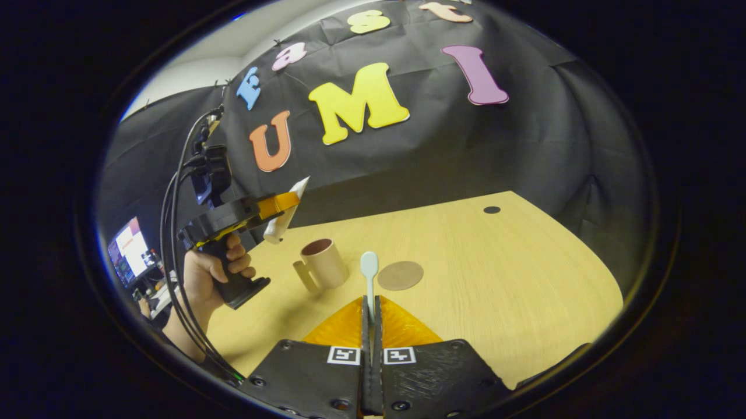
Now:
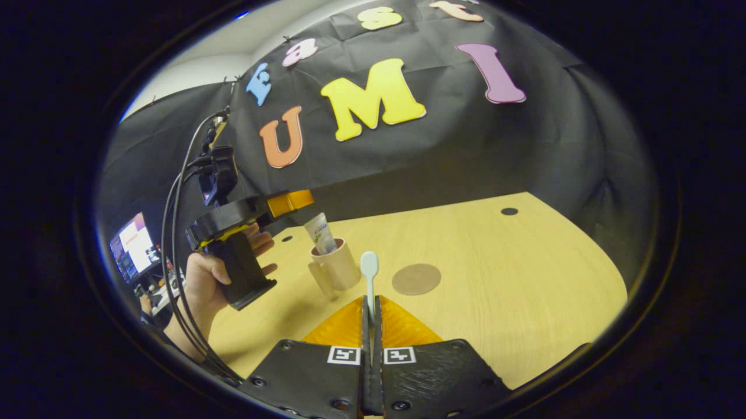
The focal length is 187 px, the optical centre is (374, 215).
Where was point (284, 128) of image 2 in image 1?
[273, 132]
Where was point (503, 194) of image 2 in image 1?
[486, 193]
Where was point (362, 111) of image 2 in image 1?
[348, 115]
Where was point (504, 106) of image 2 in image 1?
[487, 107]
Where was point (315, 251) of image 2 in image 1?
[304, 251]
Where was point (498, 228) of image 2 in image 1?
[480, 226]
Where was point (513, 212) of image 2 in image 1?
[495, 211]
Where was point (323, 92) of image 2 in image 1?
[310, 96]
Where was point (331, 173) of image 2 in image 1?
[319, 176]
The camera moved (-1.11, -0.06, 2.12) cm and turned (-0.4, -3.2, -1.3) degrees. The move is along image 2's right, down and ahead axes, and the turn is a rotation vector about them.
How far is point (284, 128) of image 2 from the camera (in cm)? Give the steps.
Match in image 1: (273, 132)
Lens distortion: too large to triangulate
Estimated depth ~ 72.2 cm
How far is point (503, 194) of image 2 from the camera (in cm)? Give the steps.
Match in image 1: (486, 193)
Lens distortion: too large to triangulate
Estimated depth ~ 51.6 cm
